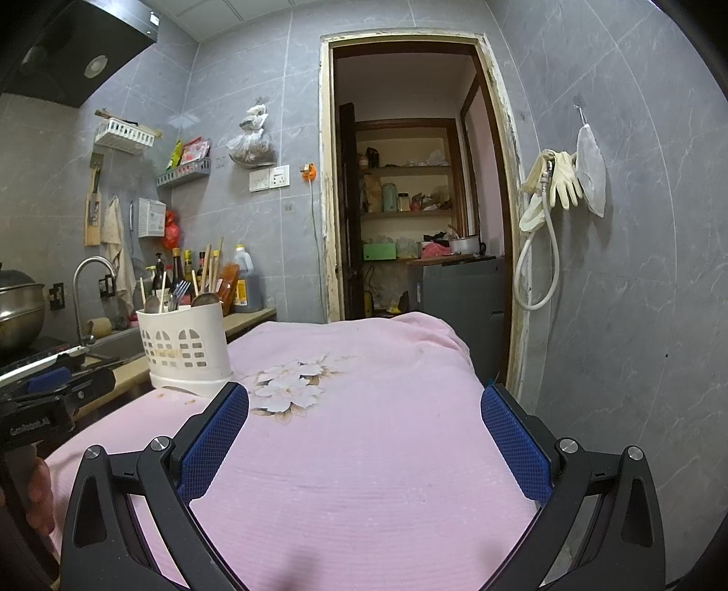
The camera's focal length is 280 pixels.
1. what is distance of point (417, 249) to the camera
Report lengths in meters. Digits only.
2.14
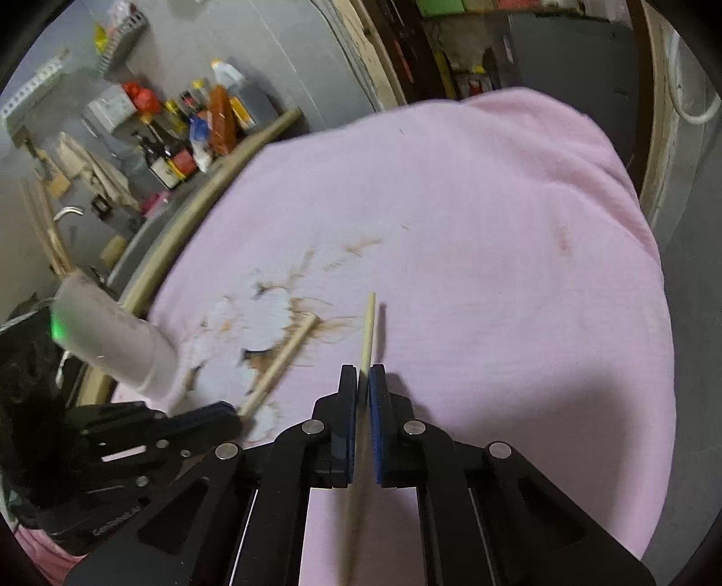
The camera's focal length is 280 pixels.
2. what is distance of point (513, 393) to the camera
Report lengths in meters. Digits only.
0.10
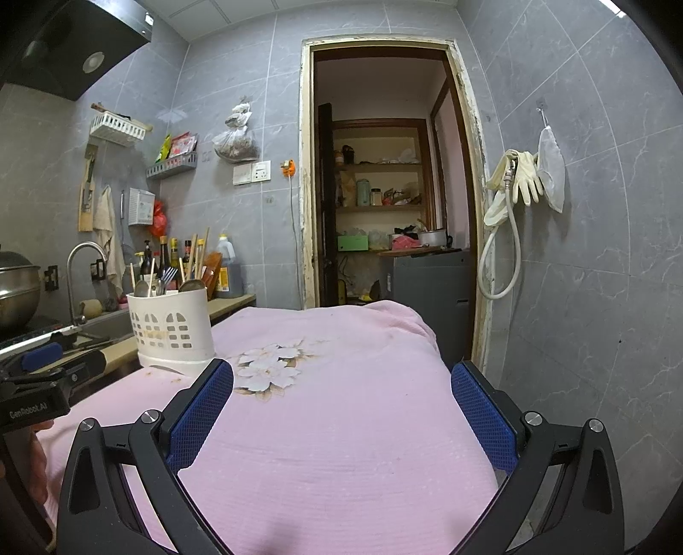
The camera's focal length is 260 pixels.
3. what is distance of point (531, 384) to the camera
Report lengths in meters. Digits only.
0.71
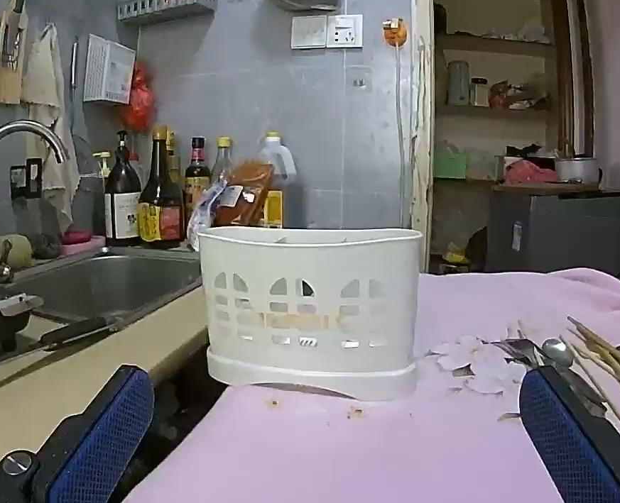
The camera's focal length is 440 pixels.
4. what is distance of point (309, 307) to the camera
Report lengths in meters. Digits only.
0.33
